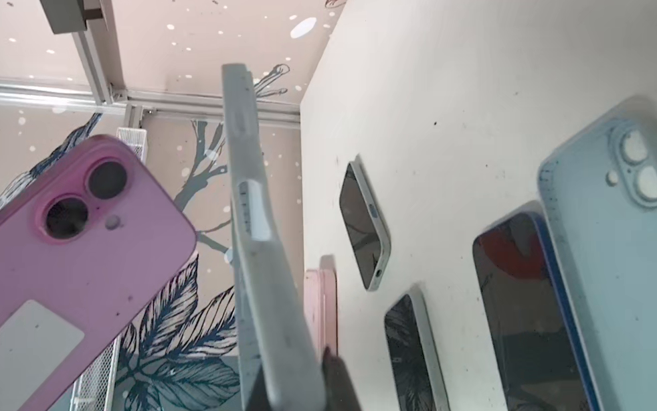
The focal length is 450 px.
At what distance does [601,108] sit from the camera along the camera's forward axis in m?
0.247

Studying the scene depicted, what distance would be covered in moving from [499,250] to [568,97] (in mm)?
102

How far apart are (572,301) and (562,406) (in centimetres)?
5.3

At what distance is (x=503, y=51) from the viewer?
0.320 meters

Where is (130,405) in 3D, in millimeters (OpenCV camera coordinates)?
(-342, 312, 816)

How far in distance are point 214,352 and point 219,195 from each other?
0.277 metres

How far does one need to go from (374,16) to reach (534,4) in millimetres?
296

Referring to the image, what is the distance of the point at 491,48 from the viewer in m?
0.333

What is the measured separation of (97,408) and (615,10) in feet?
2.730

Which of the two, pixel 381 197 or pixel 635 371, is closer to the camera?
pixel 635 371

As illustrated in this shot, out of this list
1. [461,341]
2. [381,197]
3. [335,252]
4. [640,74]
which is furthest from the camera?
[335,252]

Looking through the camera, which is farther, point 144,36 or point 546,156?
point 144,36

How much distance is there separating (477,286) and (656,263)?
142 millimetres

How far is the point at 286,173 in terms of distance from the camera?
0.990 meters

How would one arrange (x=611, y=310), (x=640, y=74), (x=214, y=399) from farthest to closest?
1. (x=214, y=399)
2. (x=611, y=310)
3. (x=640, y=74)

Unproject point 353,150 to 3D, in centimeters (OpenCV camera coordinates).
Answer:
(3.3, -7.3, 62.5)

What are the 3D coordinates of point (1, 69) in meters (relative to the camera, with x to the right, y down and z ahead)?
(-0.638, -0.244, 0.809)

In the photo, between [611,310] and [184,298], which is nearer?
[611,310]

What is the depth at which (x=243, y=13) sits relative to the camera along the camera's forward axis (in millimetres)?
715

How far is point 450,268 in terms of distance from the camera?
1.280 ft

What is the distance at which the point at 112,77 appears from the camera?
2.744 ft

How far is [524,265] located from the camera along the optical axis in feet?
0.968

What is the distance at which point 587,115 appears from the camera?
0.838 ft
